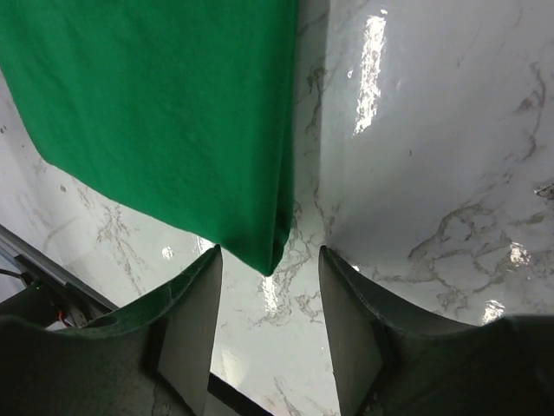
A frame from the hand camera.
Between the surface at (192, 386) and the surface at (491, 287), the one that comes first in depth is the surface at (192, 386).
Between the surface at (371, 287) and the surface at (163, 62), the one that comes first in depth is the surface at (371, 287).
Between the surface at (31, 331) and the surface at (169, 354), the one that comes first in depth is the surface at (31, 331).
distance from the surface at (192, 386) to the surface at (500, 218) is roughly 103 mm
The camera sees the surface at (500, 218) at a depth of 102 mm.
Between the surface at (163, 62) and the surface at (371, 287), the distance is 112 mm.
